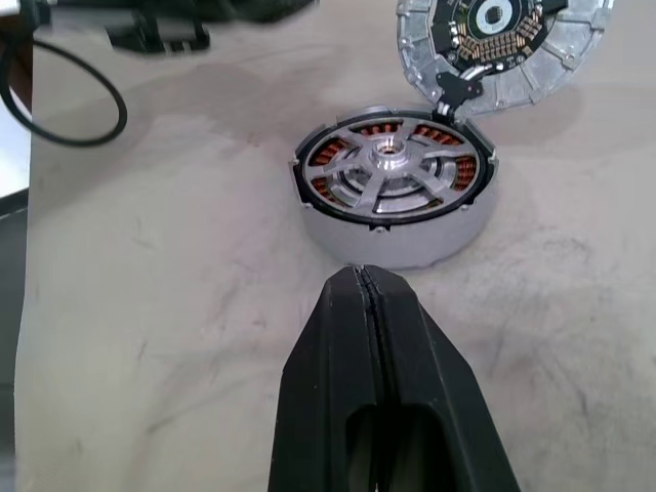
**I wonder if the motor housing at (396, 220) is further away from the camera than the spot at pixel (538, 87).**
no

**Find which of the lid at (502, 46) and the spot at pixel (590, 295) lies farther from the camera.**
the lid at (502, 46)

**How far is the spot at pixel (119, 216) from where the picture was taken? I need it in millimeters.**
226 mm

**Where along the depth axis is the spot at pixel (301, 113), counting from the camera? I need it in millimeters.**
262 mm

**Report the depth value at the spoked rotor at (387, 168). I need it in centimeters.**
18.4 cm

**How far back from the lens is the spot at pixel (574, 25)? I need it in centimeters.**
17.7 cm

